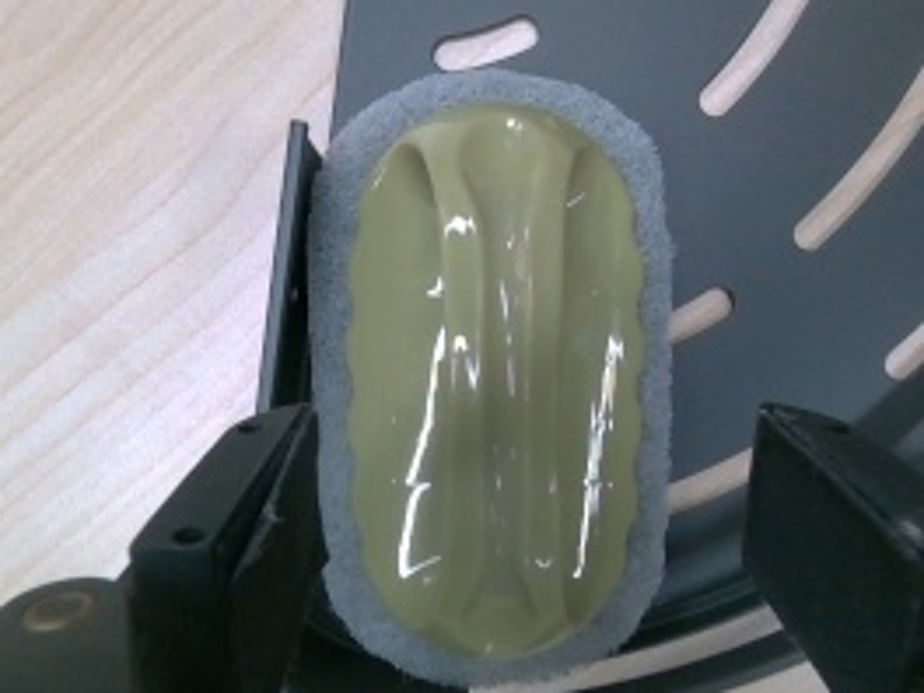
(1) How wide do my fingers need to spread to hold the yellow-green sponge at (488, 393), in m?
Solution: Approximately 0.079m.
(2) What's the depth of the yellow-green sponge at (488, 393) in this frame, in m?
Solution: I'd estimate 0.150m.
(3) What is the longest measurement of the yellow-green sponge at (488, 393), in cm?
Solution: around 13.5cm
